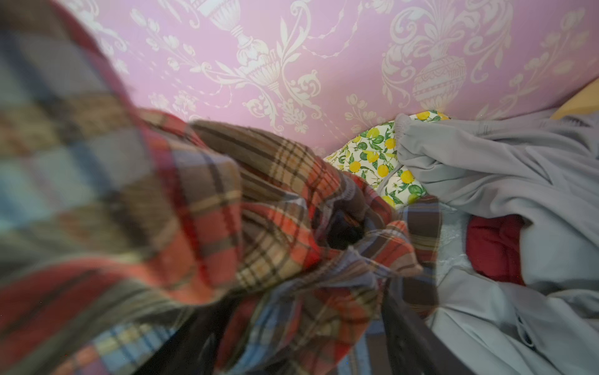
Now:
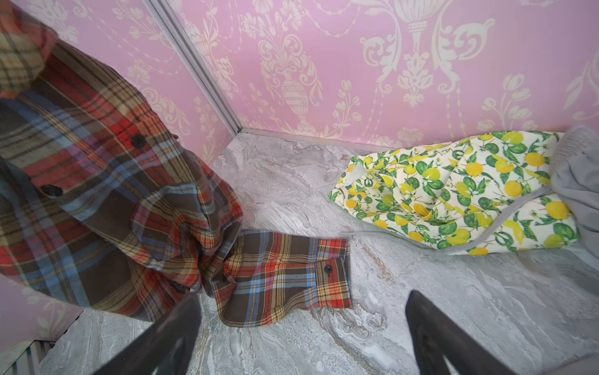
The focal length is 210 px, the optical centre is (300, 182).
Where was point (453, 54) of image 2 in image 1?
[306, 94]
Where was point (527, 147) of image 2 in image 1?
[383, 136]
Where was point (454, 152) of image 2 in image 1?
[339, 158]
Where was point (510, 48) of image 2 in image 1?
[336, 82]
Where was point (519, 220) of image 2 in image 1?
[389, 193]
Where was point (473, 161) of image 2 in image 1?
[353, 161]
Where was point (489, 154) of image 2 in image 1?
[361, 151]
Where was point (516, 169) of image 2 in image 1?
[380, 155]
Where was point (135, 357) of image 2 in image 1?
on the gripper
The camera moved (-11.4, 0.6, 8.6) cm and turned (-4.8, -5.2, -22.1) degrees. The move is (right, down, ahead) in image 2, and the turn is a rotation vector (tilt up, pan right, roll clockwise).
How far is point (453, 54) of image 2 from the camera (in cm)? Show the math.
Same point in image 1: (306, 94)
Lens distortion: small, but non-square pixels can throw off triangulation
Depth by eye ≈ 31.5 cm
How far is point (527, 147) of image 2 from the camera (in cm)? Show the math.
Same point in image 1: (383, 136)
Lens distortion: small
Without the rotation = (383, 136) rotated by (4.8, 5.2, 22.1) degrees = (423, 156)
Shift in x = 423 - 527 = -104 px
Pixels from centre = 423 - 300 = 123 px
Depth = (focal length * move right - pixels from centre * move ahead) / shift = (210 * (-11.4) - 123 * 8.6) / (-104) = (-2394 - 1057.8) / (-104) = -3451.8 / (-104) = 33.2 cm
